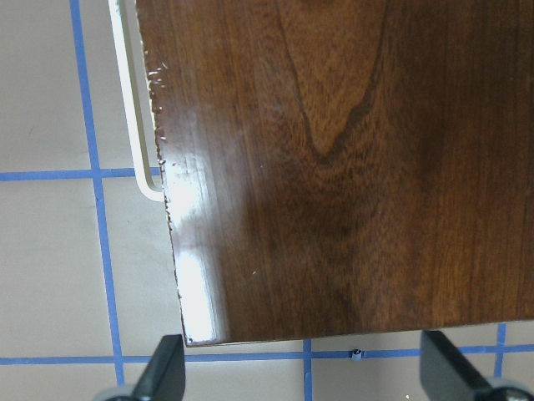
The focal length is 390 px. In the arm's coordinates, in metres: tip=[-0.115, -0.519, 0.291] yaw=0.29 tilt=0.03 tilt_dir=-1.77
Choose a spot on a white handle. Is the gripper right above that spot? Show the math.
White handle: pixel (119, 24)
Where the gripper would land: (291, 272)
Error right in the picture ≈ -0.120 m
Error up in the picture ≈ 0.169 m
Picture right, in the arm's axes = (cos(yaw), sin(yaw)) = (cos(0.29), sin(0.29)) = (0.958, 0.286)
Picture up, in the arm's axes = (-sin(yaw), cos(yaw)) = (-0.286, 0.958)
Move = error right × picture right + error up × picture up = -0.120 × (0.958, 0.286) + 0.169 × (-0.286, 0.958) = (-0.163, 0.128) m
Target = tip + move = (-0.115, -0.519) + (-0.163, 0.128) = (-0.278, -0.391) m
Length of the move = √((-0.163)² + 0.128²) = 0.207 m
Lined up (within 0.02 m)? 0.207 ≥ 0.02, so no
